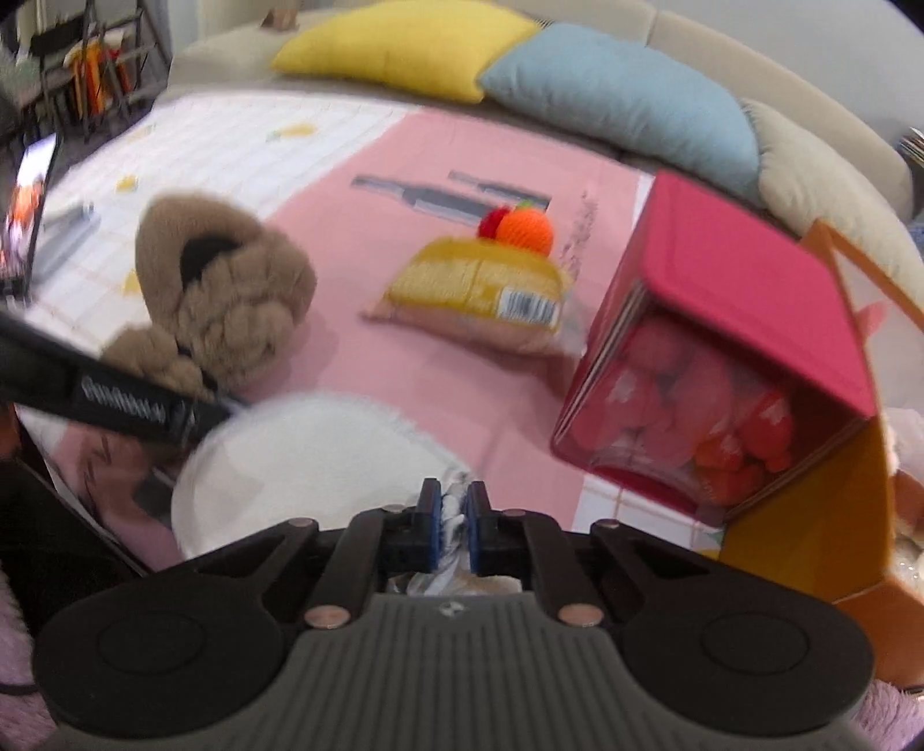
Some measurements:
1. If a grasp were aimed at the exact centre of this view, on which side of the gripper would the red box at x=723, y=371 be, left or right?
right
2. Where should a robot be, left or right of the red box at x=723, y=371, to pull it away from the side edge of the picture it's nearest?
left
